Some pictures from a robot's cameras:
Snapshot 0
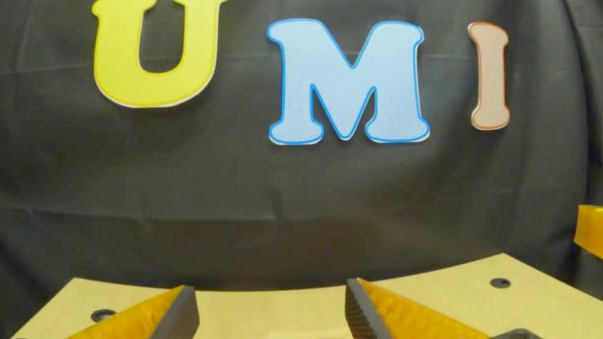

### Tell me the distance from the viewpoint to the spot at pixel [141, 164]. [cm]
approximately 65.5 centimeters

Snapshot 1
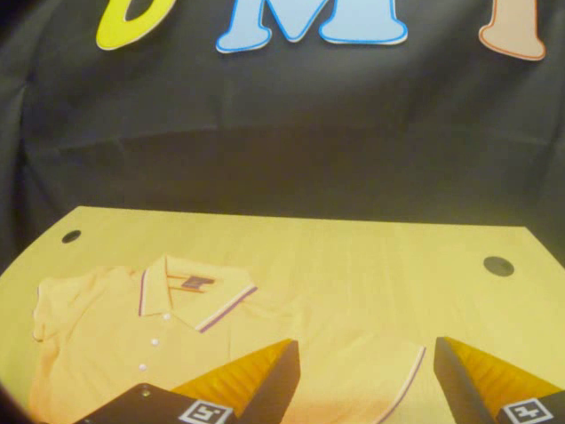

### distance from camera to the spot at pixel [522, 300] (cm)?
approximately 26.6 centimeters

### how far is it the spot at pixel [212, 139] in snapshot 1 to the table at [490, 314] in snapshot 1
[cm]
approximately 56.6 centimeters

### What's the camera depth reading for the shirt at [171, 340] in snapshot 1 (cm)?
approximately 28.9 centimeters

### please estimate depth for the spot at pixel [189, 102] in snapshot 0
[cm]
approximately 65.2 centimeters

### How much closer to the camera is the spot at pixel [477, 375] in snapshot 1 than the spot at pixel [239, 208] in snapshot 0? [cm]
62.4 centimeters

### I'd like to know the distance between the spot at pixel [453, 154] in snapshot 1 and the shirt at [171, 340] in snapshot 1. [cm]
approximately 54.5 centimeters

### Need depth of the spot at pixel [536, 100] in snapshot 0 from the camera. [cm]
approximately 75.2 centimeters

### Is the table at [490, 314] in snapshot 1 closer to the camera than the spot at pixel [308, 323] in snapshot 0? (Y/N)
Y

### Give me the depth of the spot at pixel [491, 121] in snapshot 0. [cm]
approximately 72.2 centimeters

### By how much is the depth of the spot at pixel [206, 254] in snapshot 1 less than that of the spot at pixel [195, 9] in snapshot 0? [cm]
17.0 centimeters

